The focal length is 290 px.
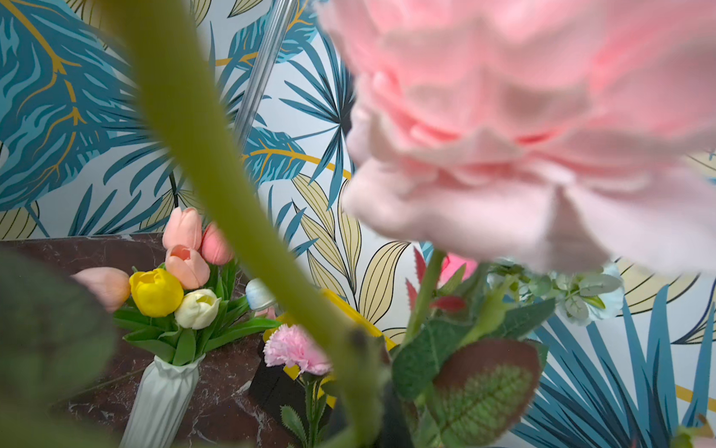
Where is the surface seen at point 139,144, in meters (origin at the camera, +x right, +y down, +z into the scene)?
(-0.521, -0.177, 0.691)

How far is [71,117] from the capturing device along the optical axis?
0.58 meters

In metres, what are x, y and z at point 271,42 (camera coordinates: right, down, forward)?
(-0.231, -0.451, 0.755)

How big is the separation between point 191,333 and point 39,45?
576 mm

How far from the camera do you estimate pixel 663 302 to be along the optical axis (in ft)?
1.31

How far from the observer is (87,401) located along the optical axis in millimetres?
427

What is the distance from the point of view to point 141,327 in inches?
10.99

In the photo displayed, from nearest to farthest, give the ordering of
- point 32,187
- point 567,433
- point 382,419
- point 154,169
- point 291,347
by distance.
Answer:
point 382,419
point 291,347
point 567,433
point 32,187
point 154,169

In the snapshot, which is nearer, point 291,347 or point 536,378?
point 536,378

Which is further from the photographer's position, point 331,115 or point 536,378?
point 331,115

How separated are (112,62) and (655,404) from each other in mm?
1078

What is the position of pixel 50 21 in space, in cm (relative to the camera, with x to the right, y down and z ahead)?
(-52.4, -32.2, 48.9)

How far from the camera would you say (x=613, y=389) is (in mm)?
433

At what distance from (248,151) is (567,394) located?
2.924 ft

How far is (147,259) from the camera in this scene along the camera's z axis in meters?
0.69

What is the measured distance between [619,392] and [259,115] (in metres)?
0.94

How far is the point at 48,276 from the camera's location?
6.5 centimetres

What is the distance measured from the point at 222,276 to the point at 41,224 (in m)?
0.62

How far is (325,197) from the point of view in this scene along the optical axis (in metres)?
0.71

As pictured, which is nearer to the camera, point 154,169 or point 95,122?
point 95,122

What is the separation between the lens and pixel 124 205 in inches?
29.29

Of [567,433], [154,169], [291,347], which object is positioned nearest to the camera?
[291,347]

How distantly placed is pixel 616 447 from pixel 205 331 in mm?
603
